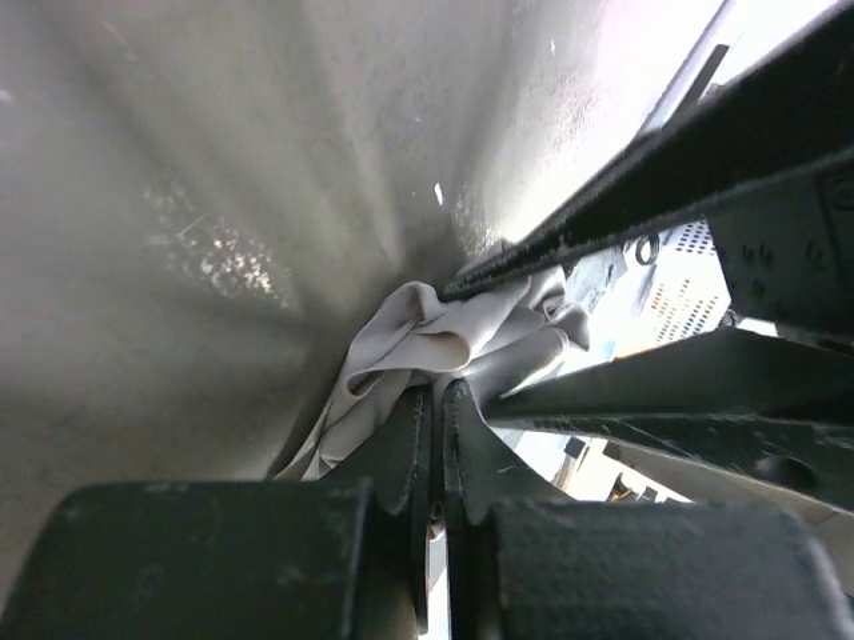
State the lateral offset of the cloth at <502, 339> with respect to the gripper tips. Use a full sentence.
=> In the left-right direction, the cloth at <502, 339> is displaced from the claw by 18 mm right.
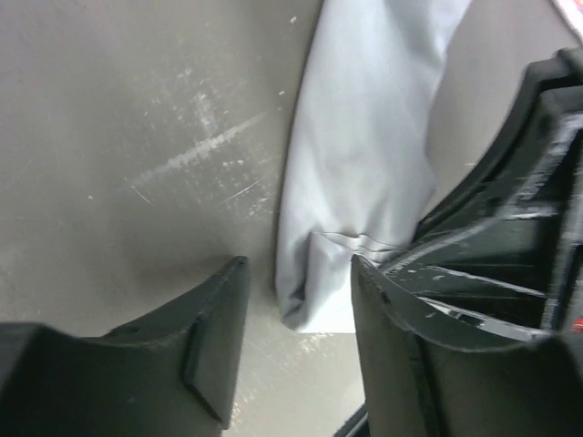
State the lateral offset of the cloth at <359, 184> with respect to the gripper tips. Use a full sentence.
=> In the left-right direction, the cloth at <359, 184> is displaced from the claw by 30 mm right.
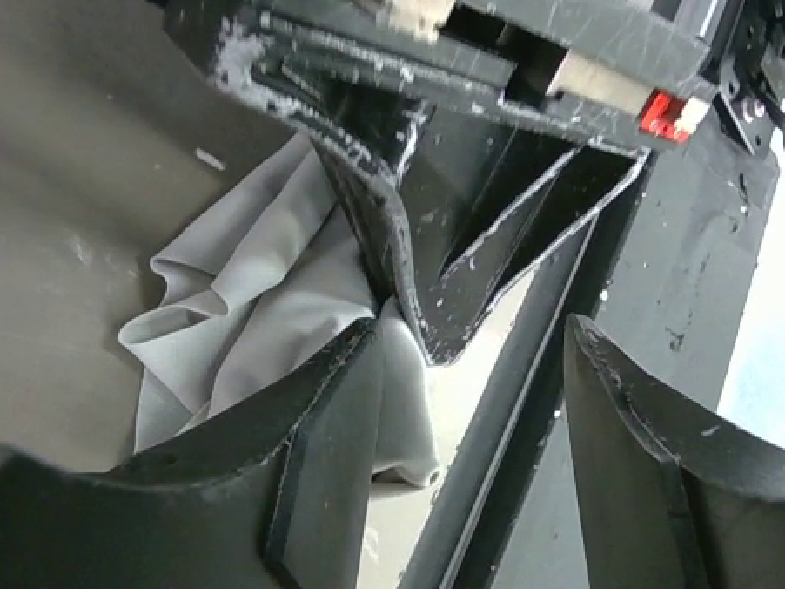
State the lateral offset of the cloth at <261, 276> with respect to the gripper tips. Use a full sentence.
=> In the left-right direction, the cloth at <261, 276> is displaced from the claw by 48 mm left.
